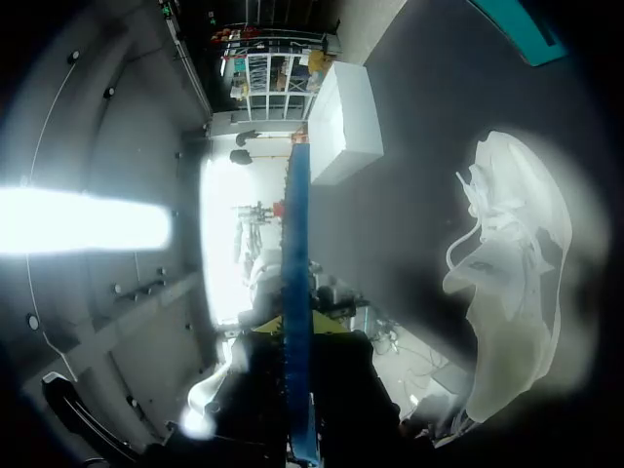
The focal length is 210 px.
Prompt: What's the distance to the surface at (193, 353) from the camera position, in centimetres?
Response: 402.7 centimetres

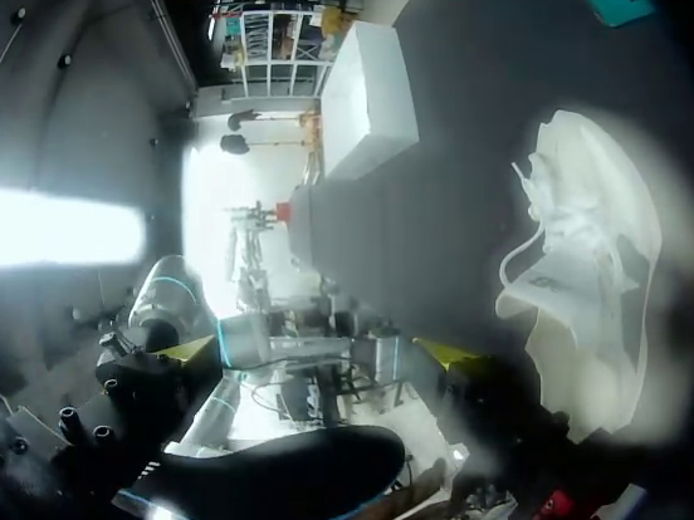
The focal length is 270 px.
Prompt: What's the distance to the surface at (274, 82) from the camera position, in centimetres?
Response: 419.6 centimetres

